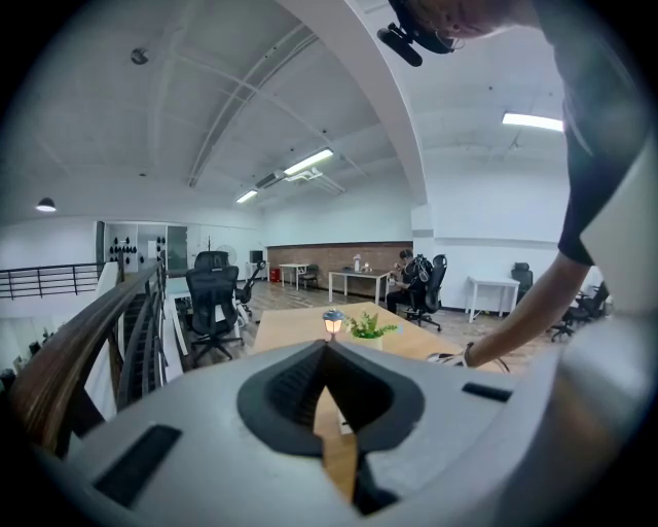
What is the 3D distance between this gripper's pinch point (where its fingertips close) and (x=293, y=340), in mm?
614

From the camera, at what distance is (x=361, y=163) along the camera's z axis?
10.031ft

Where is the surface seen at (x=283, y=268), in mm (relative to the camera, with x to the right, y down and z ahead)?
(-1538, 162, 5134)

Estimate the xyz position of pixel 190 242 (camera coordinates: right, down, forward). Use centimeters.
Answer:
(-424.0, -64.7, 382.3)

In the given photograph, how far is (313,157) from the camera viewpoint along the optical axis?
237.2 cm

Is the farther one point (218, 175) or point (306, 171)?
point (218, 175)

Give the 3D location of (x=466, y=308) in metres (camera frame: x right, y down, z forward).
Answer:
(2.715, 0.887, 2.399)

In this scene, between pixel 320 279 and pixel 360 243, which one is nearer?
pixel 360 243

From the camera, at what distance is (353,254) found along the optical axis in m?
3.879

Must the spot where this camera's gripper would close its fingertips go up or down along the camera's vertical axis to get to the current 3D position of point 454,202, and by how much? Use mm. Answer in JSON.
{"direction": "up", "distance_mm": 1218}

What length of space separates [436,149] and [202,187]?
20.479 feet

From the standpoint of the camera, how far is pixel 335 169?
11.088 feet

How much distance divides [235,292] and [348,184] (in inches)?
137.74

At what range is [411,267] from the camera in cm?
196.0

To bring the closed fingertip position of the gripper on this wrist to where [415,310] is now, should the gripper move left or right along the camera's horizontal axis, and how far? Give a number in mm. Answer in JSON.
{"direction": "right", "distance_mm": 1305}

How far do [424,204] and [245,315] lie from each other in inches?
143.10

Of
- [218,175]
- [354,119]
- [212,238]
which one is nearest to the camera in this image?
[354,119]

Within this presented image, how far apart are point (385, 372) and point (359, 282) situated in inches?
150.77

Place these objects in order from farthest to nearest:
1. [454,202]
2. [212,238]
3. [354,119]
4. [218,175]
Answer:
[212,238], [218,175], [454,202], [354,119]

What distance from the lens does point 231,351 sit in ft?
4.861

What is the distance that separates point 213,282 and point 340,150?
2.902 m

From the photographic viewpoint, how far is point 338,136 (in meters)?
2.377

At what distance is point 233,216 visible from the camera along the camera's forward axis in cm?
478.6

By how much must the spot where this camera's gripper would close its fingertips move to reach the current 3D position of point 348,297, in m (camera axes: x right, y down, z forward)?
(0.470, 0.800, 3.626)

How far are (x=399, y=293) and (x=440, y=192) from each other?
2.167m

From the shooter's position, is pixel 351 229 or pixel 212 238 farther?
pixel 212 238

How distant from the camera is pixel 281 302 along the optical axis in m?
3.313
